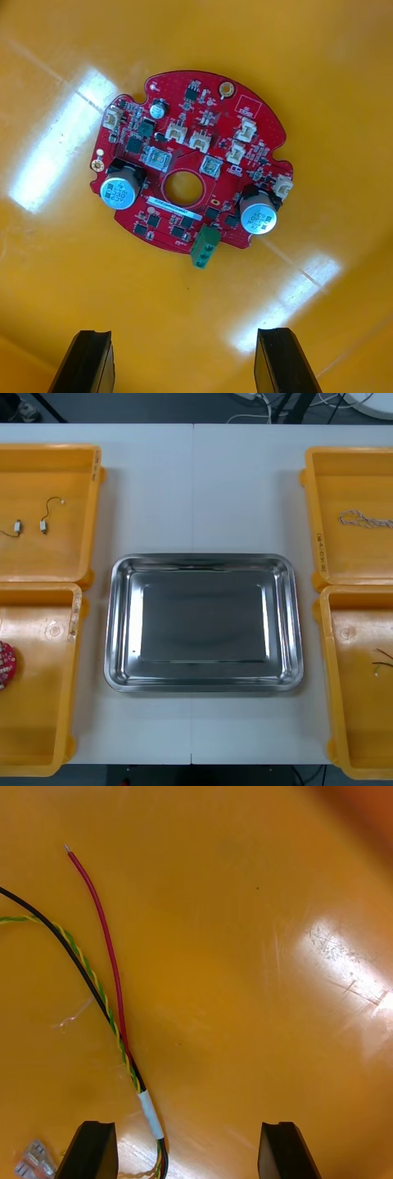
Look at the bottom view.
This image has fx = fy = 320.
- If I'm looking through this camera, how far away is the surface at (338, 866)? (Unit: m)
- Its depth is about 0.126m.
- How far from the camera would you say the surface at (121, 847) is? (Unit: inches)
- Its depth is about 4.7in.
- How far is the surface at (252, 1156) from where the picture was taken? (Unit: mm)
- Looks like 156mm.
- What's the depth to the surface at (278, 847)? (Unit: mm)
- The camera is 122mm from the surface at (278, 847).
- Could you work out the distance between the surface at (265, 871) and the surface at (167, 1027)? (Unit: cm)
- I'd say 7.4cm.
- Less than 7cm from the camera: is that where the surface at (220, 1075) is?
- no
